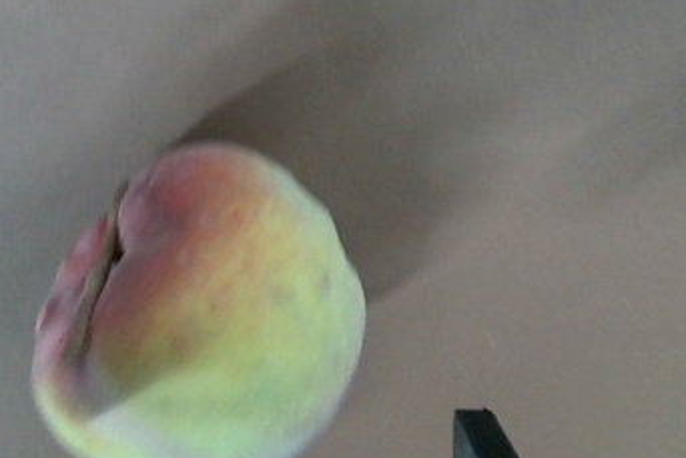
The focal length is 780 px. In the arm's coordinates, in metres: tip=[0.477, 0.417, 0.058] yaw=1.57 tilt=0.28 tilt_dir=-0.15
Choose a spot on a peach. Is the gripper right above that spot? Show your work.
Peach: pixel (203, 316)
Going straight down, the gripper lands at: (226, 426)
Error right in the image ≈ -0.004 m
Error up in the image ≈ 0.024 m
Image right, in the arm's axes = (cos(yaw), sin(yaw)) = (cos(1.57), sin(1.57)) = (0.001, 1.000)
Image up, in the arm's axes = (-sin(yaw), cos(yaw)) = (-1.000, 0.001)
Move = error right · image right + error up · image up = -0.004 · (0.001, 1.000) + 0.024 · (-1.000, 0.001) = (-0.024, -0.004) m
New position = tip + move = (0.477, 0.417) + (-0.024, -0.004) = (0.453, 0.413) m
Distance to move = √((-0.024)² + (-0.004)²) = 0.024 m
Lined up (within 0.02 m)? 0.024 ≥ 0.02, so no
